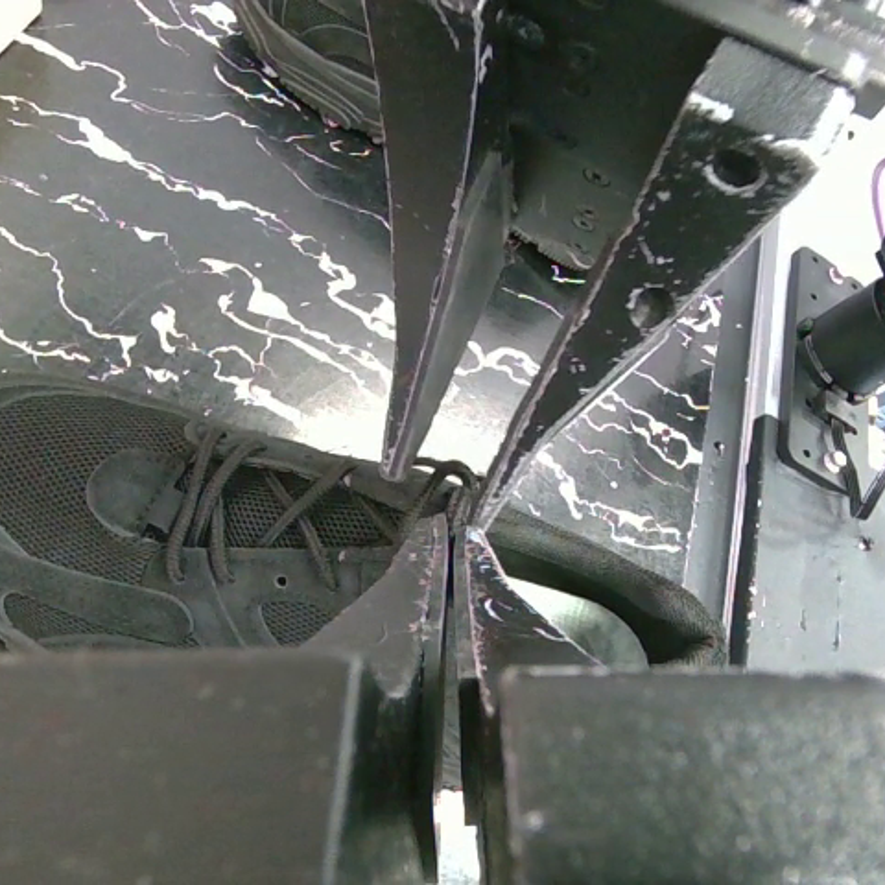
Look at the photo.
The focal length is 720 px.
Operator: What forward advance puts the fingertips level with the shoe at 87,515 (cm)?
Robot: Approx. 3.8 cm.
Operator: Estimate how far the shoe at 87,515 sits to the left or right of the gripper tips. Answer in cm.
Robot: Left by 10.9 cm.
